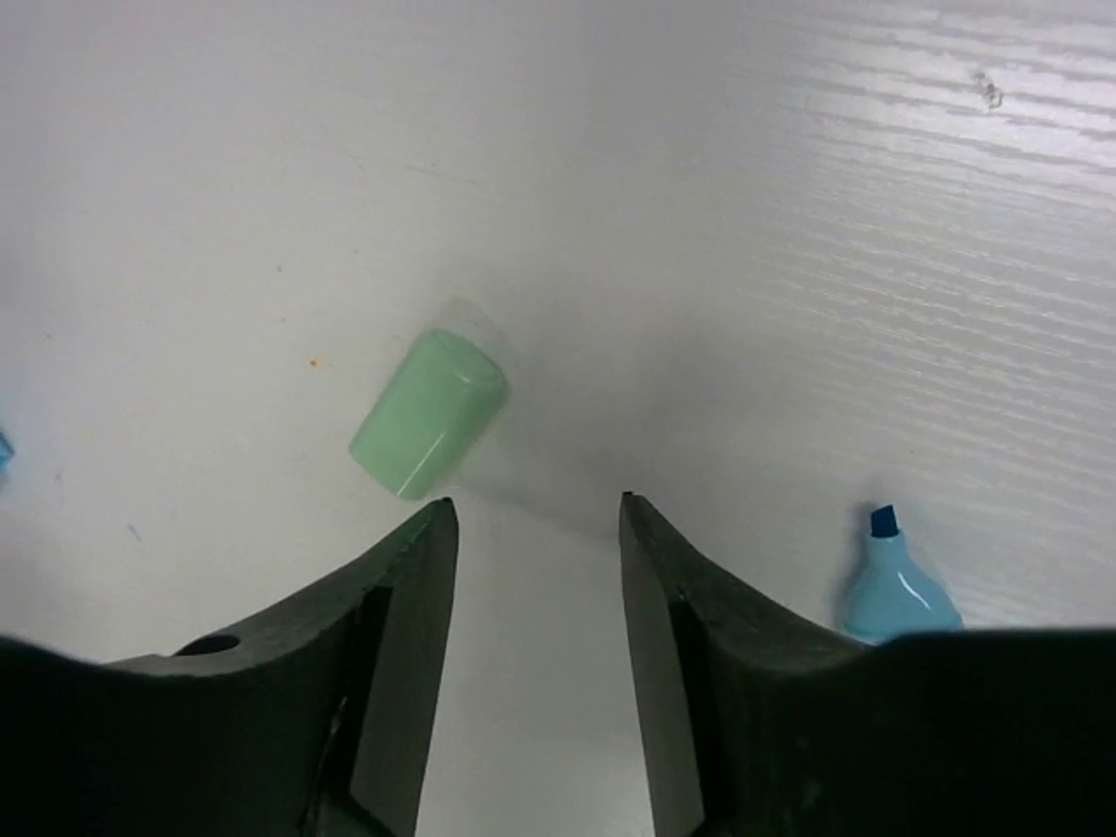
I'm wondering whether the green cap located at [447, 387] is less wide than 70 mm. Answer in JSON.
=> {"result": true}
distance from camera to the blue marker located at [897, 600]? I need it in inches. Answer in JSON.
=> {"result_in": 5.7}
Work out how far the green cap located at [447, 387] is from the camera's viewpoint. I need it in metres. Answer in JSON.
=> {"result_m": 0.175}
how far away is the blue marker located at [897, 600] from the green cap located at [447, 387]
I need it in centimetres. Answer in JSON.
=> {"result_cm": 11.4}
